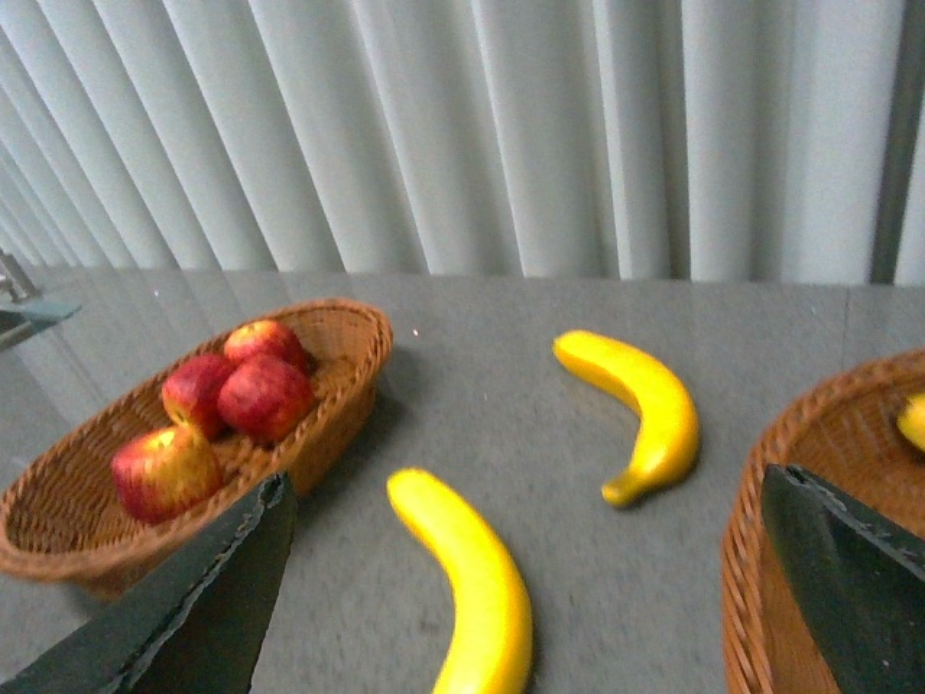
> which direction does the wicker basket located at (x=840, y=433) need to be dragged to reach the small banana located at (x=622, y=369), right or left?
left
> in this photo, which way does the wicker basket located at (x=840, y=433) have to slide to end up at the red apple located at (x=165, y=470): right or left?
left
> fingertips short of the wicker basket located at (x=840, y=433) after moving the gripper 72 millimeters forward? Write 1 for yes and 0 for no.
1
